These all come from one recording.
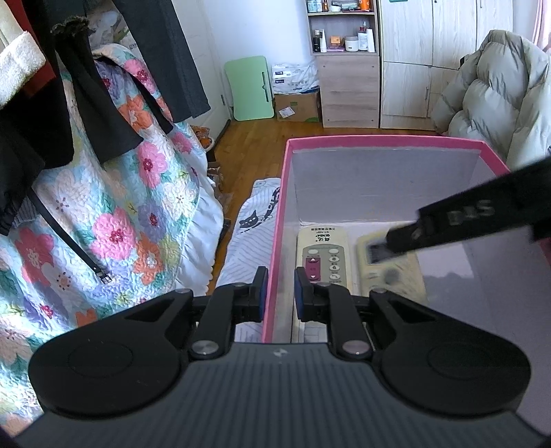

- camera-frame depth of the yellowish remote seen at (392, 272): 21 centimeters
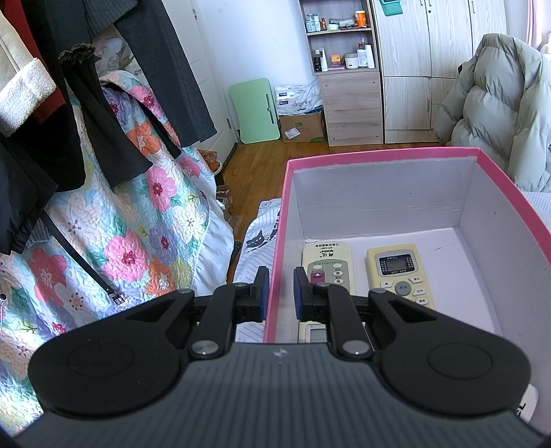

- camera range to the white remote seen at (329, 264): 25 centimeters
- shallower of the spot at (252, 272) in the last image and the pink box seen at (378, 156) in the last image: the pink box seen at (378, 156) in the last image
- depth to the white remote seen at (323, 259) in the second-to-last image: 24 centimeters
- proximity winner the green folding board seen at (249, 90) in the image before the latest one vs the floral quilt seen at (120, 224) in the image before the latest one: the floral quilt
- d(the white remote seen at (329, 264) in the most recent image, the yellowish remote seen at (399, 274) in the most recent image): 7 centimeters
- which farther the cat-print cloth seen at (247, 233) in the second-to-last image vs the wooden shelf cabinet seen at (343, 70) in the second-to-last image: the wooden shelf cabinet
